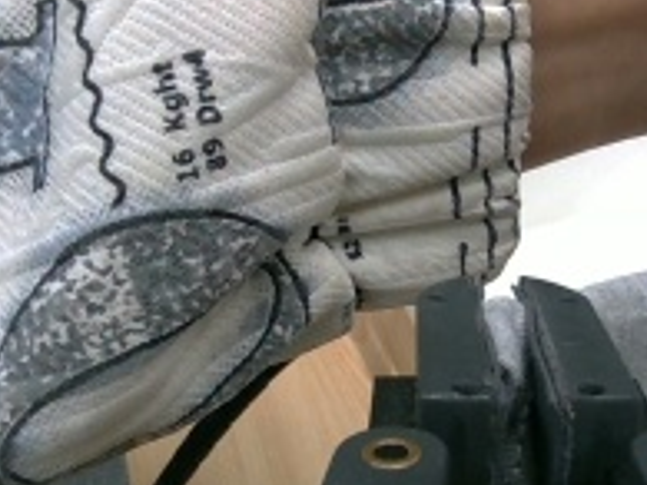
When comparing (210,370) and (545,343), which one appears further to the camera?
(210,370)

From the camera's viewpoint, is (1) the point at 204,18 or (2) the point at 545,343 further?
(1) the point at 204,18

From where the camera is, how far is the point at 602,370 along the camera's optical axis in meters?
0.076

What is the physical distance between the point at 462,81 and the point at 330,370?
268mm

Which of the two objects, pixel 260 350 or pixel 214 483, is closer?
pixel 260 350

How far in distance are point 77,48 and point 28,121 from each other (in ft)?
0.045

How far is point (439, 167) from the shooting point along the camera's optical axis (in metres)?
0.134

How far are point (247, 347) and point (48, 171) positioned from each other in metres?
0.044

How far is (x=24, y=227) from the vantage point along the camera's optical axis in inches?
4.76

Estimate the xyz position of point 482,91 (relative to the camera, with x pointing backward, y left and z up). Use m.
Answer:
(-0.131, -0.029, 0.028)

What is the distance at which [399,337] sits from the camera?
1.278ft

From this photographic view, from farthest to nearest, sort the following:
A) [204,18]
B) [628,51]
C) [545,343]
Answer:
1. [628,51]
2. [204,18]
3. [545,343]

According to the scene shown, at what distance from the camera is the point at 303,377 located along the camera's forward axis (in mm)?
380

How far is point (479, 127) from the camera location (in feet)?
0.437

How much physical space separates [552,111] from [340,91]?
0.048m

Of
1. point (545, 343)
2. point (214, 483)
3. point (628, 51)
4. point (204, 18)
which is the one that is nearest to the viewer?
point (545, 343)

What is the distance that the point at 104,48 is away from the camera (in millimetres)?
118

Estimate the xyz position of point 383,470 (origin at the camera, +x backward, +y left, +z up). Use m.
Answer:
(-0.066, -0.006, -0.021)

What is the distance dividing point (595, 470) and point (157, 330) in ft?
0.250

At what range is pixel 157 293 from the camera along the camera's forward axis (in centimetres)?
12.1

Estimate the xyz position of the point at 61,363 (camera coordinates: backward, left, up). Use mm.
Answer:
(-121, 41, -20)

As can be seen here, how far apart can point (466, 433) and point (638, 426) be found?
0.060 feet

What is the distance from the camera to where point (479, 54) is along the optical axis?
0.428 ft
